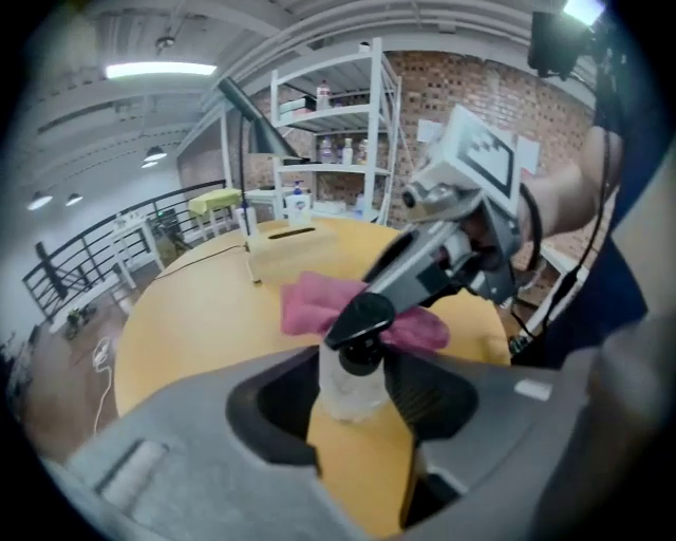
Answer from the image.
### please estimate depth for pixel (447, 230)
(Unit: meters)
0.111

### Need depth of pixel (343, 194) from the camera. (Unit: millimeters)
1771

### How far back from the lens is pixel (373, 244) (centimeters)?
55.5

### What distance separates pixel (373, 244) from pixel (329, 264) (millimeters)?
206

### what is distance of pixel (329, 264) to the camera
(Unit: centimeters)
42.9

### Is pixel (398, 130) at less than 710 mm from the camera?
no

